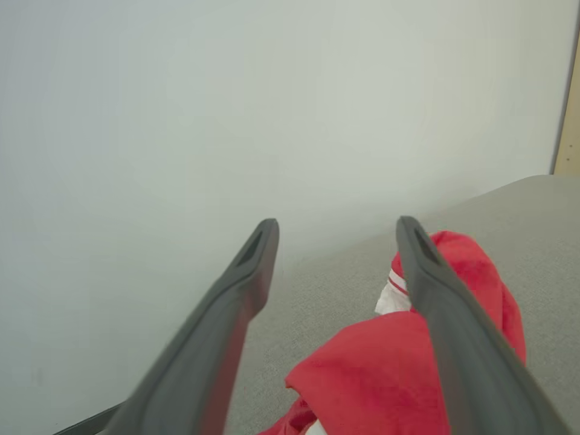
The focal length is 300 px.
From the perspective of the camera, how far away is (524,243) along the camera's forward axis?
383mm

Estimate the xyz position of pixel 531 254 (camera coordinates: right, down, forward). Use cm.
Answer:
(32.4, 4.9, 36.2)

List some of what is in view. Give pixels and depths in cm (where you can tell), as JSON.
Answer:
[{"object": "clothing", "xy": [382, 374]}, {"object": "seat", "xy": [569, 271], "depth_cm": 32.8}]

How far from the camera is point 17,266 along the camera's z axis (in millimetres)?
517

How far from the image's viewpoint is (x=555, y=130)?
114.1cm

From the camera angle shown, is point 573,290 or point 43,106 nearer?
point 573,290

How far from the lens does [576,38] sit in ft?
3.443

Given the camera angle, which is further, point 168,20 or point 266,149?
point 266,149

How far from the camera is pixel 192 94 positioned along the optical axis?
0.539 meters

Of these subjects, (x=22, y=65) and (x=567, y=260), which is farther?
(x=22, y=65)

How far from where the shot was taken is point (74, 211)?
527mm

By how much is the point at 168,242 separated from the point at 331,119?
44.5 cm

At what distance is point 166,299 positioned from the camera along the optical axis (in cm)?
66.8

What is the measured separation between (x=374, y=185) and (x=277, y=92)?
1.297 ft

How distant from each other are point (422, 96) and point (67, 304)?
95.0 cm

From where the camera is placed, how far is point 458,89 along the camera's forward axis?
2.818 feet

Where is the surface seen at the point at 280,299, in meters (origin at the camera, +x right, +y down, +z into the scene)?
(-0.009, 0.096, 0.353)

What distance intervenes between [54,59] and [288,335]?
496mm
